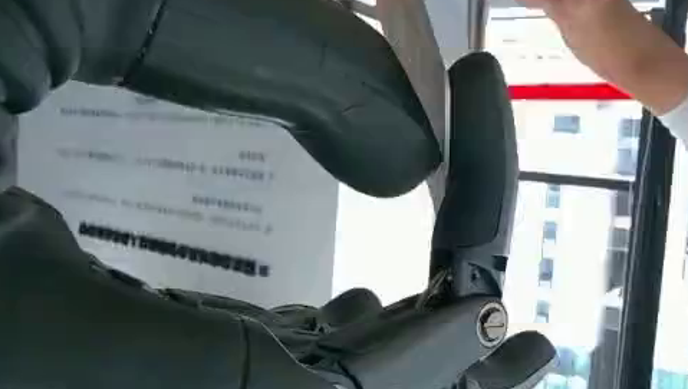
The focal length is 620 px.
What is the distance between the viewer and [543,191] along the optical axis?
3359 millimetres

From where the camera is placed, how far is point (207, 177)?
363.8cm

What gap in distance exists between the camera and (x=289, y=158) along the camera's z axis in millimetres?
3304

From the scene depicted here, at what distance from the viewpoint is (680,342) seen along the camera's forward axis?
2.907 m

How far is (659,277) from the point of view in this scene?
2967 mm

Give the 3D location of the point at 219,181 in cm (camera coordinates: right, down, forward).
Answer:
(-66.8, -7.2, 359.0)

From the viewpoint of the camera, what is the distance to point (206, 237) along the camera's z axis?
143.42 inches

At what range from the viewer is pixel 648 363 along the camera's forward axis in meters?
2.983

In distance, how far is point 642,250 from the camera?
298.4 centimetres

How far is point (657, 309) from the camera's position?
297.1 cm
